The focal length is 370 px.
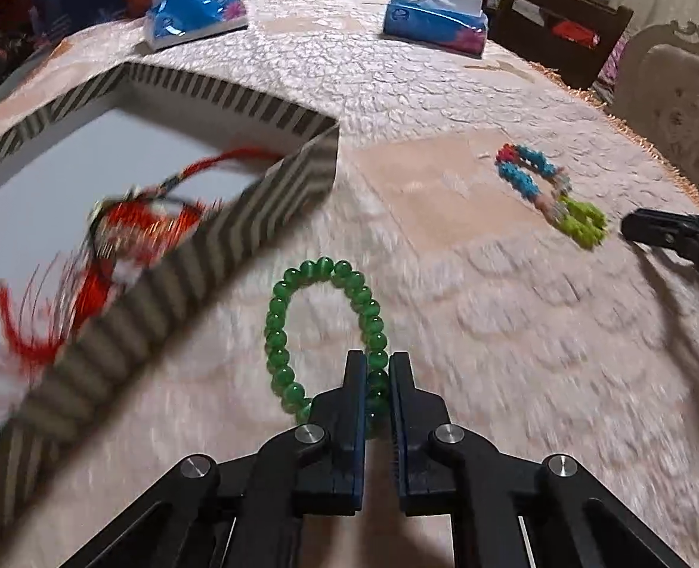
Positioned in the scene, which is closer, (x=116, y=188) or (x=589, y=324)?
(x=589, y=324)

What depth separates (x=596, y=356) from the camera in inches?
5.36

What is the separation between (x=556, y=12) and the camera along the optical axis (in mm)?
642

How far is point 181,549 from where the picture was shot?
0.155 feet

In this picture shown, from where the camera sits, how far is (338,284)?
0.15 meters

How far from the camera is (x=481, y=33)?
361mm

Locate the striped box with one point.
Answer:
(188,269)

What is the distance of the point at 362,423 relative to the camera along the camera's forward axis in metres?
0.09

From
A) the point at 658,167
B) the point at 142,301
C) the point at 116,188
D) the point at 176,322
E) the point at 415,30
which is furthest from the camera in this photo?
the point at 415,30

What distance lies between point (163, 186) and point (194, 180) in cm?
1.8

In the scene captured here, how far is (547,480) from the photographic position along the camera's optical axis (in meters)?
0.06

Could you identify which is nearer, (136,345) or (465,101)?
(136,345)

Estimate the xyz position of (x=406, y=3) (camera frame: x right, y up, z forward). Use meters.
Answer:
(0.066, 0.359, 0.366)

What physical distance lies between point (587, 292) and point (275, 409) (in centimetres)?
15.6

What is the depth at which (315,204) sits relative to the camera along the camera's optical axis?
17.9 centimetres

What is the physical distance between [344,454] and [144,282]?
0.08 metres

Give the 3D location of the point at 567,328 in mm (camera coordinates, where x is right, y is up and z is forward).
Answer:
(99, -21, 145)

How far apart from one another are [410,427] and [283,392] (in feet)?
0.18

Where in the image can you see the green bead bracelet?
[284,304]

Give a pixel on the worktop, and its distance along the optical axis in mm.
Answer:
(498, 316), 147 mm
